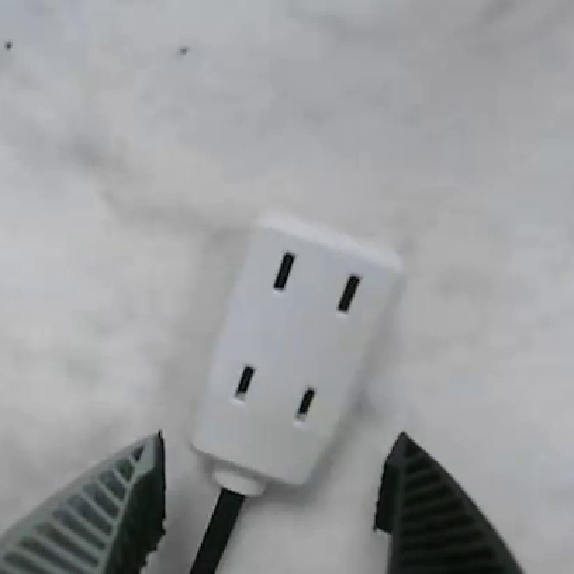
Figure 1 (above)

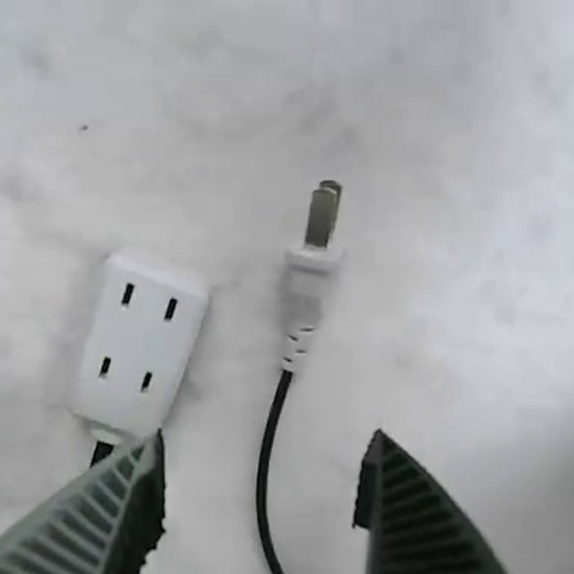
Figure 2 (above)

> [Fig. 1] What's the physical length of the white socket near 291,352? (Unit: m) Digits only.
0.051
